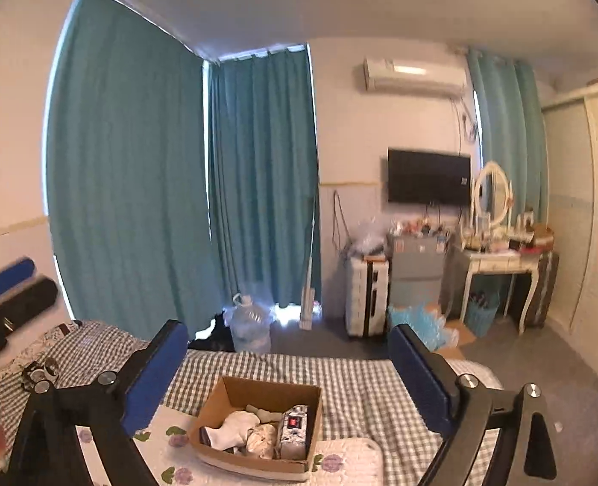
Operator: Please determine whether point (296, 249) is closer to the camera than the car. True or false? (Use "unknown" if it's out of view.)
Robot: unknown
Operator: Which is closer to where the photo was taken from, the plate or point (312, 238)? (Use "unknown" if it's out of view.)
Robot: unknown
Operator: Estimate the camera's range to point (470, 350).
Robot: ~146 cm.
Operator: I need the actual distance from the grey checked sheet @ (358, 382) to point (142, 192), not the on-screen one. (Use "unknown" if it's out of view.)
Robot: ~145 cm.
Operator: Does the photo show a white suitcase? True or false?
Robot: True.
Operator: Depth to point (254, 45), please.
Robot: ~183 cm.
Operator: Check whether the camera can see a dressing table. True or false?
Robot: True.
